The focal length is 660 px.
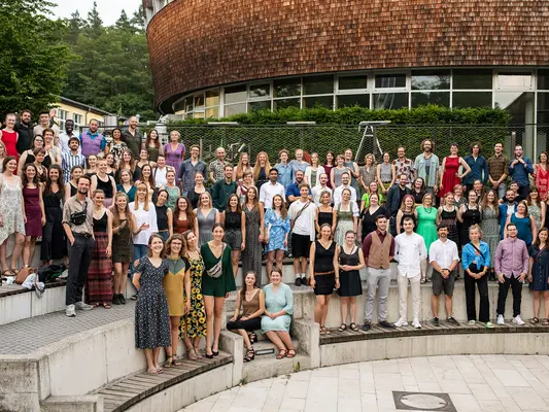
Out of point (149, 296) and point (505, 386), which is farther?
point (505, 386)

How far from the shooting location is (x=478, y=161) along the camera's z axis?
1345cm

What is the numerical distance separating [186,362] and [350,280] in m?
3.34

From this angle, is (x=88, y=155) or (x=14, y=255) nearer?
(x=14, y=255)

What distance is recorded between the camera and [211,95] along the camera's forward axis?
24.9 meters

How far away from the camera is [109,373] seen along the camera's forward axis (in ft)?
25.1

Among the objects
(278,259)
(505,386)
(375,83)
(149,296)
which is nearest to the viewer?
(149,296)

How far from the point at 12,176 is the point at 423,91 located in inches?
561

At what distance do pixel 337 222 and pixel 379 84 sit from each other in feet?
33.7

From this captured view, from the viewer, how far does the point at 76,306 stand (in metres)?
9.36

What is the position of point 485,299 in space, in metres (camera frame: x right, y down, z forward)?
(3.77, 1.66, 11.67)

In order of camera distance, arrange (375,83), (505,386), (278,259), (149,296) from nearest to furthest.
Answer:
(149,296) → (505,386) → (278,259) → (375,83)

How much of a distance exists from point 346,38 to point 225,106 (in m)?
5.92

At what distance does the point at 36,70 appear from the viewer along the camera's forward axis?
86.4ft

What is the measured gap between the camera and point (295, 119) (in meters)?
19.3

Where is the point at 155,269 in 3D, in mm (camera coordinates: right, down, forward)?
(-1495, 793, 8245)

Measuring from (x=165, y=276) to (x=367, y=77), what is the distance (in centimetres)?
1415

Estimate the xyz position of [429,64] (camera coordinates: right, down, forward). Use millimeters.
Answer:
(4594, -4211, 19458)

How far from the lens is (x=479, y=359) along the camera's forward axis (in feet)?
37.0

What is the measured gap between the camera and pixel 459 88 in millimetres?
20376

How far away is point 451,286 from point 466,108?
906 cm

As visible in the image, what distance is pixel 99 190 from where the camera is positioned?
372 inches

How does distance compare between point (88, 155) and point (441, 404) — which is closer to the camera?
point (441, 404)
